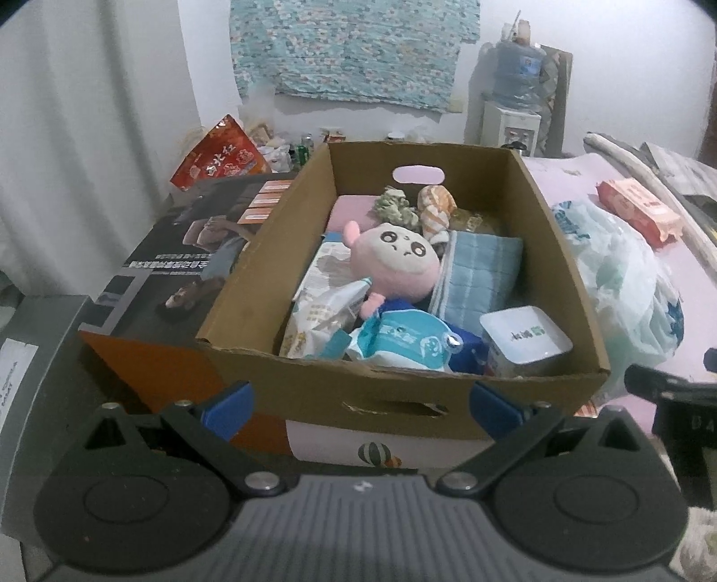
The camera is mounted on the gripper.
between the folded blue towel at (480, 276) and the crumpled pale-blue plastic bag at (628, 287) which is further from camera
folded blue towel
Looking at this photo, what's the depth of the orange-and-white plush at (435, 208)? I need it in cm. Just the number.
43.3
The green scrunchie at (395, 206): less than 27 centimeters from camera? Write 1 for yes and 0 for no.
0
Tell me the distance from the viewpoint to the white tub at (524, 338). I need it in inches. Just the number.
9.9
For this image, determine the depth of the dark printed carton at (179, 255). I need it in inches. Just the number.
22.4
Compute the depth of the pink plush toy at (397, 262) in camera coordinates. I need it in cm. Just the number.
32.9
